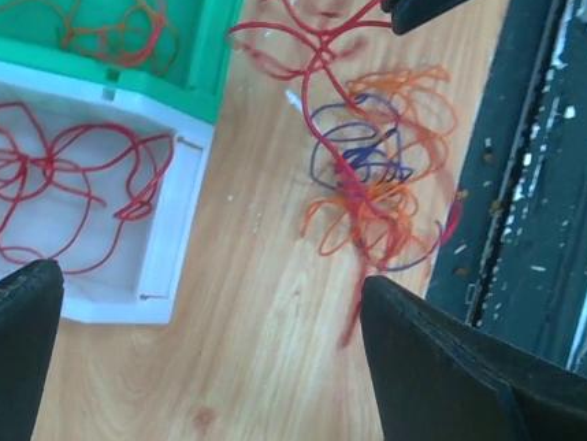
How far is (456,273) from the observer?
0.421 metres

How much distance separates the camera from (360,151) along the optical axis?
1.285ft

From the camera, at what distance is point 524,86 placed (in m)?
0.417

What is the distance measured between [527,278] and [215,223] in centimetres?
20.7

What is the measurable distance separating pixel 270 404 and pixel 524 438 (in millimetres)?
324

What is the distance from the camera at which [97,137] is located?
1.188 feet

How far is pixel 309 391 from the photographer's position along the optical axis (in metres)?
0.387

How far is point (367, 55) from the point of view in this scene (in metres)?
0.394

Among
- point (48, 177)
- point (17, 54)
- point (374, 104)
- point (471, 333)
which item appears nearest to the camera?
point (471, 333)

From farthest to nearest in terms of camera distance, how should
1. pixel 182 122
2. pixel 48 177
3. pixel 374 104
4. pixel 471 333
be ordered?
pixel 374 104 → pixel 48 177 → pixel 182 122 → pixel 471 333

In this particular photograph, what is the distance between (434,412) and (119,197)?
0.298 m

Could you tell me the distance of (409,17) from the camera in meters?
0.165

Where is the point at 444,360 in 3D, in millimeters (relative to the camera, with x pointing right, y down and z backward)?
(24, 22, -99)

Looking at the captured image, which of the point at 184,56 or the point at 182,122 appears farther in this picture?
the point at 184,56

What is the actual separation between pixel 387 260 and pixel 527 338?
10.5 cm

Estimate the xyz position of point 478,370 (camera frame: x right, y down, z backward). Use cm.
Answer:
(2.6, 2.2, -9.1)

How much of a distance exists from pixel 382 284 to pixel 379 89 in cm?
27.8

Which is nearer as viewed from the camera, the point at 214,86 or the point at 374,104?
the point at 214,86

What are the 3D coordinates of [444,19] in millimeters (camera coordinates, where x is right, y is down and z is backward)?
(97, -132, -402)

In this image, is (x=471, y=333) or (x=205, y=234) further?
(x=205, y=234)

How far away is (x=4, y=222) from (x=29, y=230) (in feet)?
0.052

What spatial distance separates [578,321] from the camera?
0.412m

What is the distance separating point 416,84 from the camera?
15.69 inches
